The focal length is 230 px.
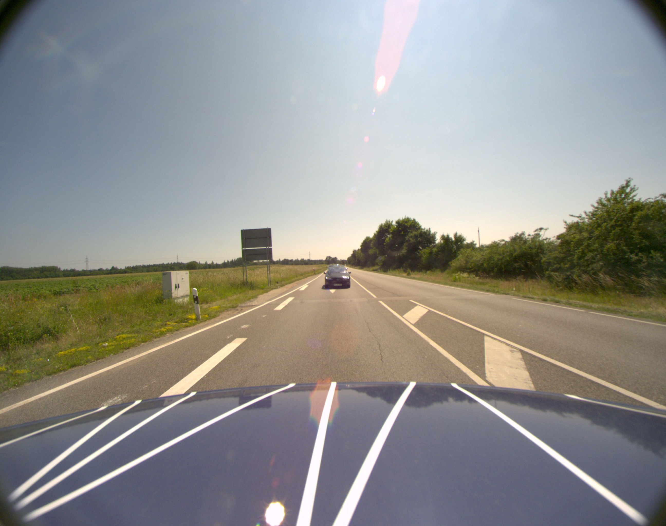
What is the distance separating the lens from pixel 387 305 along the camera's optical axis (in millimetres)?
9253

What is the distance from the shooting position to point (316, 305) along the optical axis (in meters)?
9.50

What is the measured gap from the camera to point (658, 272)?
925 cm

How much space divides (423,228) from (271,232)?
26.2 m

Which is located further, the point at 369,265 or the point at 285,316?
the point at 369,265

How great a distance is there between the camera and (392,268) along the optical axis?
4517cm

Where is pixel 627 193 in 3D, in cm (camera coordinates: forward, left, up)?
(1672, -2094, 512)

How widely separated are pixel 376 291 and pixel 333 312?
5.75 m

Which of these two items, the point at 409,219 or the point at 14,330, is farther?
the point at 409,219

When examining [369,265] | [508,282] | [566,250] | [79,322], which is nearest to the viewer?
[79,322]

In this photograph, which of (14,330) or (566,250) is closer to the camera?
(14,330)

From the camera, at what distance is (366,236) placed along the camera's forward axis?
7378cm

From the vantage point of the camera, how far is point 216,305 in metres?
10.5

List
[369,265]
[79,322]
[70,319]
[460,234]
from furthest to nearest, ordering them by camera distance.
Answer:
[369,265] > [460,234] > [79,322] > [70,319]

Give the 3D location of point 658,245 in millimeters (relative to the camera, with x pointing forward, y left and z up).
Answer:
(9672, -13403, 815)

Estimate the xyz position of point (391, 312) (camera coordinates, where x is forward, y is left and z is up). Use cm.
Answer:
(777, -190, -156)

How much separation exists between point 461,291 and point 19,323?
16.4m

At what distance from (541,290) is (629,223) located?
4.92 meters

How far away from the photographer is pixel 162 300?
927 cm

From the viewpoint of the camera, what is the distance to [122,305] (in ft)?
30.5

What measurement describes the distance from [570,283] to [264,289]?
1682 centimetres

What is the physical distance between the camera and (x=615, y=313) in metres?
6.61

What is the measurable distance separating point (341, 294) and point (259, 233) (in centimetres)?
861
